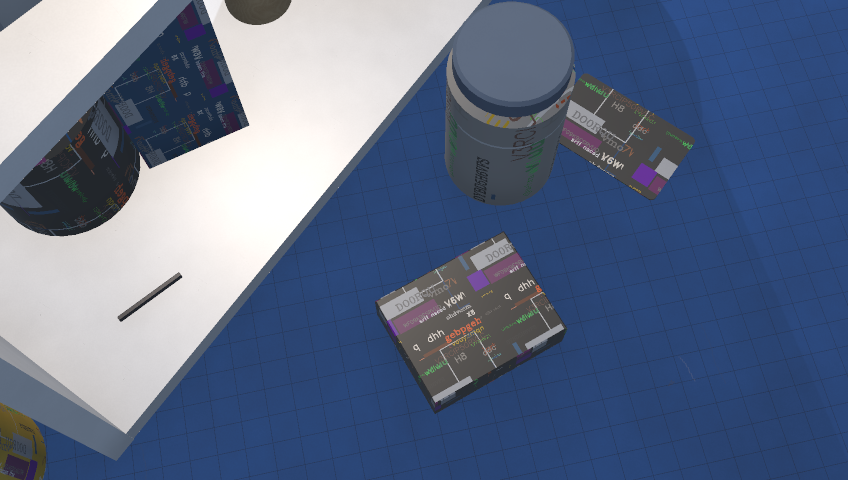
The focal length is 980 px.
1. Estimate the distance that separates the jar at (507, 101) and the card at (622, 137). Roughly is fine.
Around 16 cm
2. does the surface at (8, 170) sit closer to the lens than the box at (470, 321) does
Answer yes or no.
Yes
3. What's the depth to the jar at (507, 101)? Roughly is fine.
Around 50 cm
